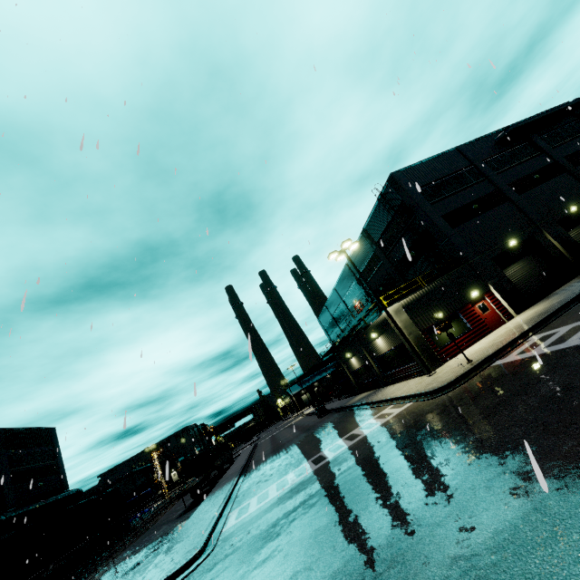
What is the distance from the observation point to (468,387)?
38.7 ft

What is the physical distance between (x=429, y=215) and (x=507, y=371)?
1614 centimetres

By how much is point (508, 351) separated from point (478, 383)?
3424 mm

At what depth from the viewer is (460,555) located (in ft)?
13.5

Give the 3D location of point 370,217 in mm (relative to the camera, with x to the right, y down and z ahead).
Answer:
(8599, -7725, 31094)

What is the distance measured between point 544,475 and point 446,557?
6.82ft

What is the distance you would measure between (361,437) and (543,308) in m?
13.6

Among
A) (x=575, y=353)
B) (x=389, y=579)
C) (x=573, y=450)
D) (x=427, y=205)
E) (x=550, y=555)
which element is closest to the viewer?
(x=550, y=555)

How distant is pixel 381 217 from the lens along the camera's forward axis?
29438 mm

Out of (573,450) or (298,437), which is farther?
(298,437)

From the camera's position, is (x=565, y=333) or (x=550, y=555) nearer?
(x=550, y=555)

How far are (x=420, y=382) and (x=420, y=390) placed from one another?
2.40 meters

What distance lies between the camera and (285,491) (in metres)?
12.6

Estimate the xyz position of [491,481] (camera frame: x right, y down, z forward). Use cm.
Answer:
(365, 347, 525)

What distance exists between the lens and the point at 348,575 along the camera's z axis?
506 cm

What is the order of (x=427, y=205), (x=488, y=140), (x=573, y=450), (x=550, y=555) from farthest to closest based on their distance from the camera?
(x=488, y=140) → (x=427, y=205) → (x=573, y=450) → (x=550, y=555)

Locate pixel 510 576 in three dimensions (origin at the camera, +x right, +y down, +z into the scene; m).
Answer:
(2.59, 3.36, 3.40)

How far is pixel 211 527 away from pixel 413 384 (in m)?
13.1

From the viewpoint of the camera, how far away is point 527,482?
4707mm

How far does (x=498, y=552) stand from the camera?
379cm

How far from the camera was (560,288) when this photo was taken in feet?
69.8

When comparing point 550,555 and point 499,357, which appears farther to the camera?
point 499,357

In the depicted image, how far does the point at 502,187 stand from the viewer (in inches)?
1013
